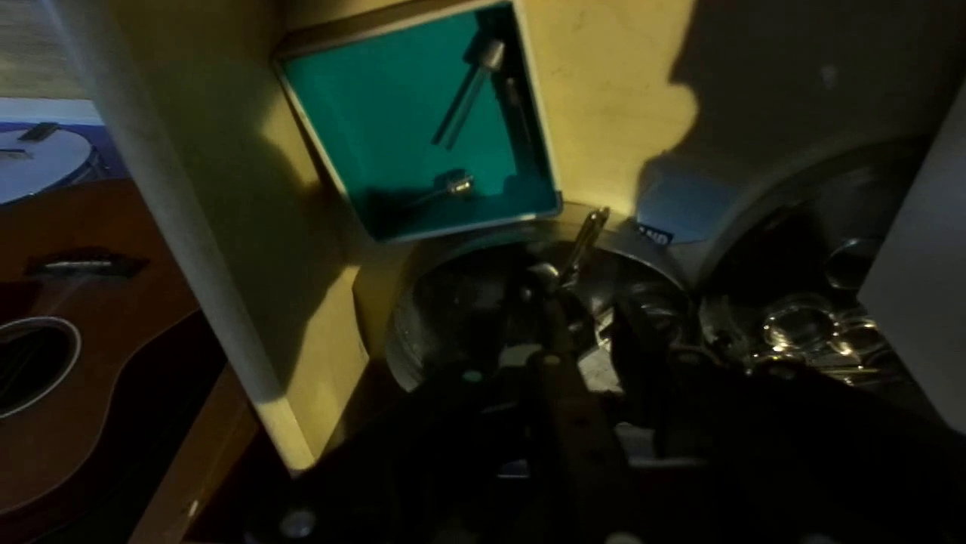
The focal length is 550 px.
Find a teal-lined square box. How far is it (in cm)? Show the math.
Pixel: (346, 106)
Endpoints: (316, 146), (535, 96)
Span in the image = √((535 − 316)² + (146 − 96)²) = 225 px
Actual span ≈ 7.0 cm
Distance from the camera = focal length × actual span ÷ span in the image = 550 × 7.0 ÷ 225 = 17.1 cm
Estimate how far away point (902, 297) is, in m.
0.17
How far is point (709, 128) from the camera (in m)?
0.17
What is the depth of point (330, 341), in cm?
21.3
